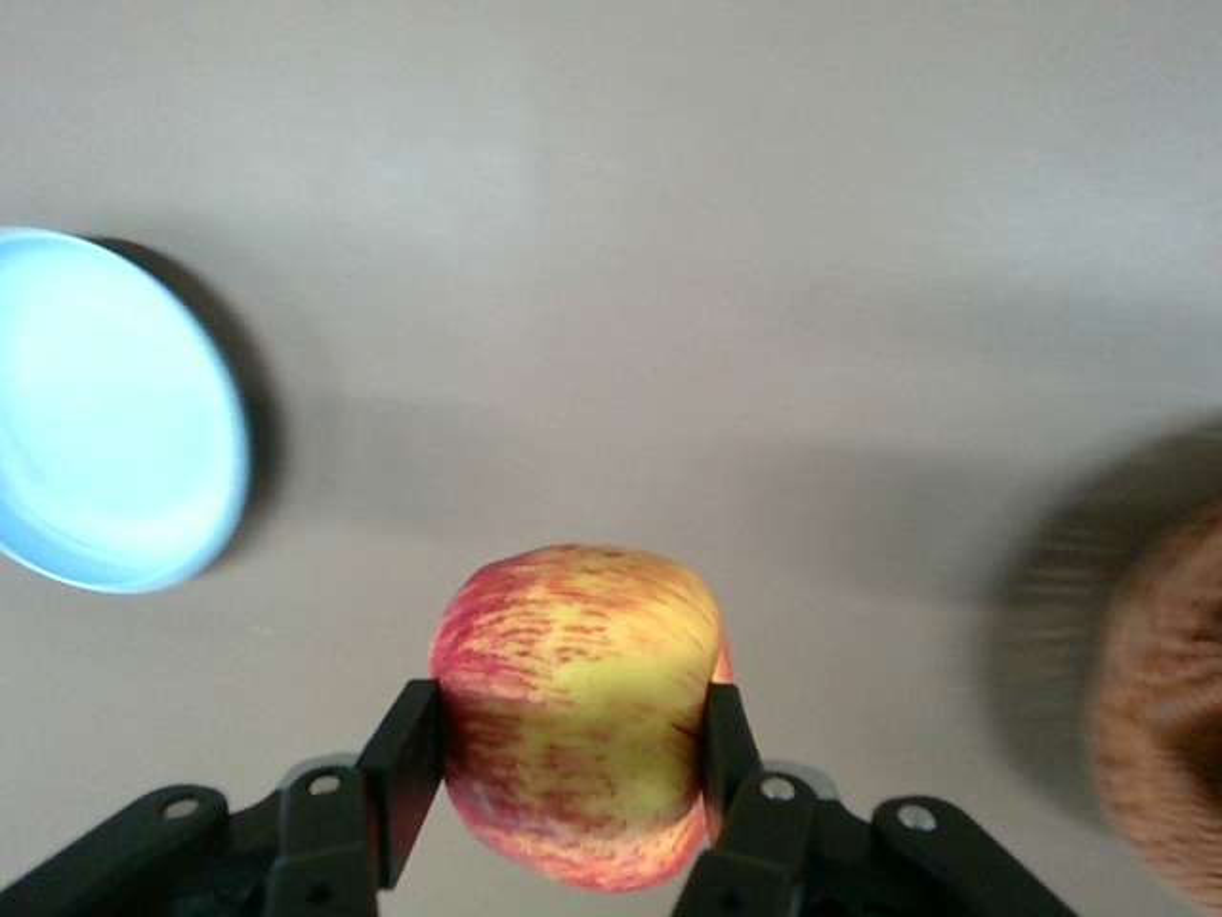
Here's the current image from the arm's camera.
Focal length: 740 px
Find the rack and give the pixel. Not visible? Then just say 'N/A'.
N/A
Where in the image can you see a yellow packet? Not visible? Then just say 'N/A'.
N/A
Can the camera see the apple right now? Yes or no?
yes
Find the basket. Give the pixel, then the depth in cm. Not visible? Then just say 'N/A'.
column 1165, row 734, 35.0 cm
